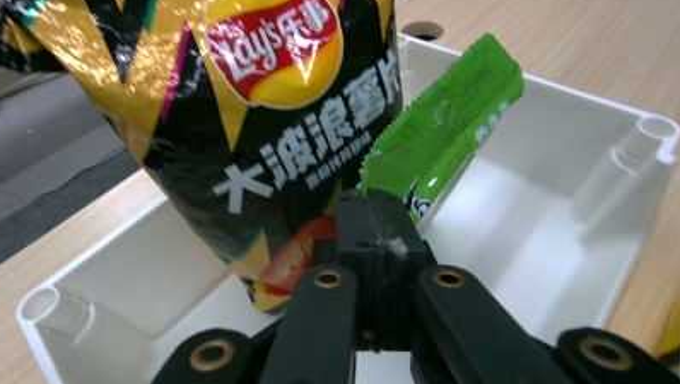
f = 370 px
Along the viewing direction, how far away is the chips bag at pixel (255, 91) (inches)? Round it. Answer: ~5in
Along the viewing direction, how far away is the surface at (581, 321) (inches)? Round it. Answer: ~8in
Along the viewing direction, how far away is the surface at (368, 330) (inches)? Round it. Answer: ~3in
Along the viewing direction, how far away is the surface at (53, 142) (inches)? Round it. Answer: ~55in
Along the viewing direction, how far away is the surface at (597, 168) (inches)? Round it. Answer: ~9in
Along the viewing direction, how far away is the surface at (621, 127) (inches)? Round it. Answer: ~8in
